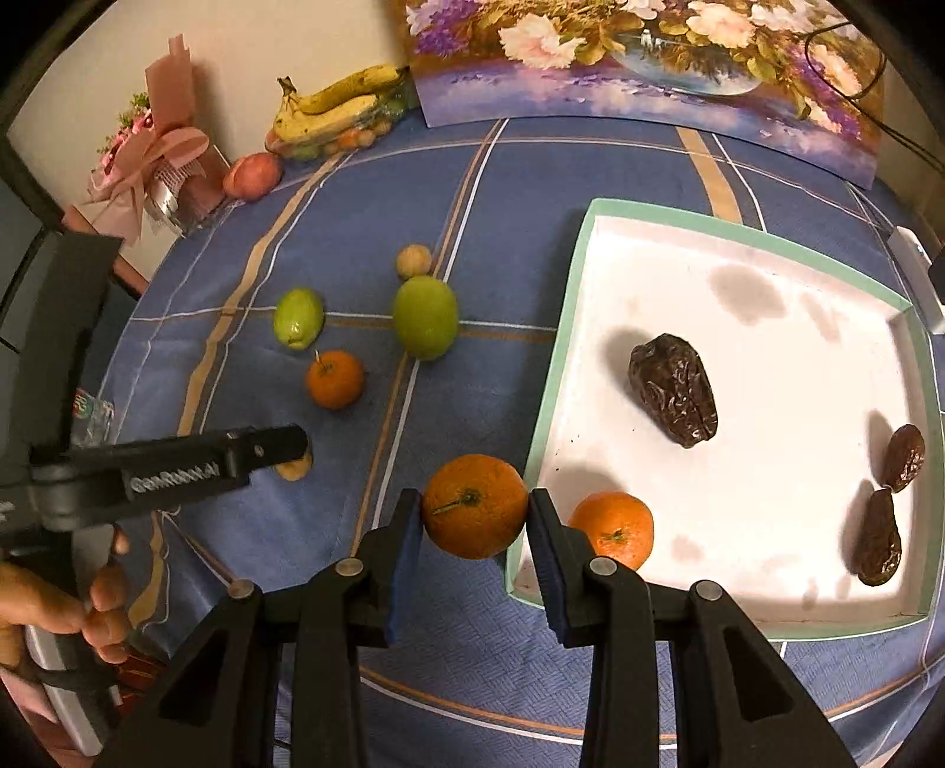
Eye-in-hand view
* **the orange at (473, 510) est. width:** 3.3 centimetres
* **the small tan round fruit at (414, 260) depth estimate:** 23.1 centimetres
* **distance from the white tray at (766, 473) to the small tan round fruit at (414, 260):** 25.2 centimetres
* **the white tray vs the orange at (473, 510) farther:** The white tray
